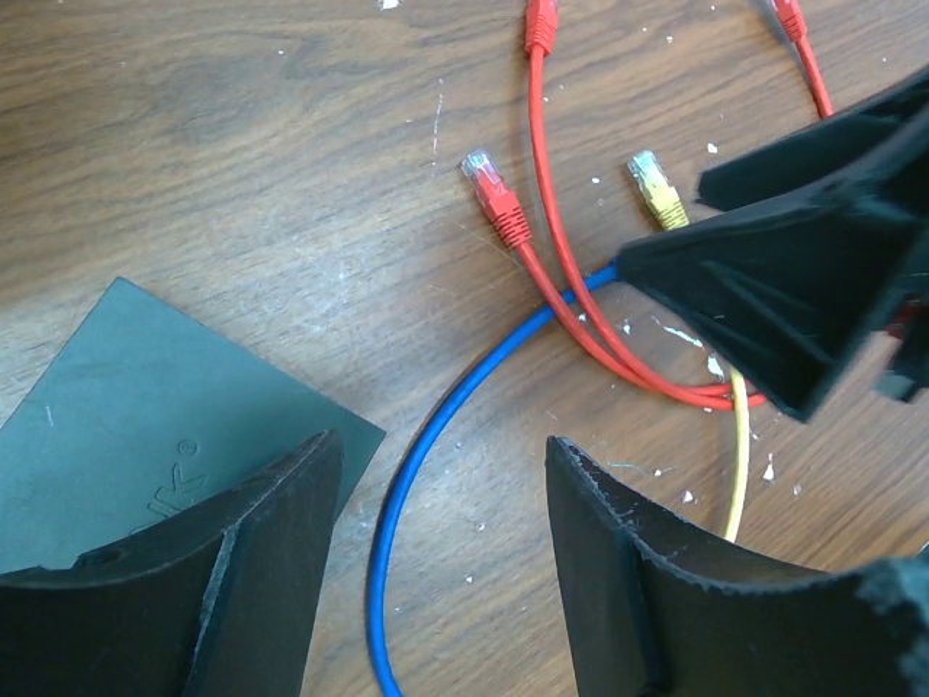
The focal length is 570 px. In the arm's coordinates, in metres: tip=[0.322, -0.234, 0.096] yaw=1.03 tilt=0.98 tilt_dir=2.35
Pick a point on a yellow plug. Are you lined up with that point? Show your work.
Yellow plug: pixel (662, 199)
Spot straight below the gripper: (389, 435)
Gap right in the image ≈ 0.137 m
Gap up in the image ≈ 0.112 m
Image right, in the arm's axes = (cos(yaw), sin(yaw)) = (cos(1.03), sin(1.03)) = (0.515, 0.857)
Image up, in the arm's axes = (-sin(yaw), cos(yaw)) = (-0.857, 0.515)
Move = gap right × image right + gap up × image up = 0.137 × (0.515, 0.857) + 0.112 × (-0.857, 0.515) = (-0.025, 0.175) m
Goal = tip + move = (0.322, -0.234) + (-0.025, 0.175) = (0.297, -0.059) m
Length of the move = √((-0.025)² + 0.175²) = 0.177 m
Lined up (within 0.02 m)? 0.177 ≥ 0.02, so no
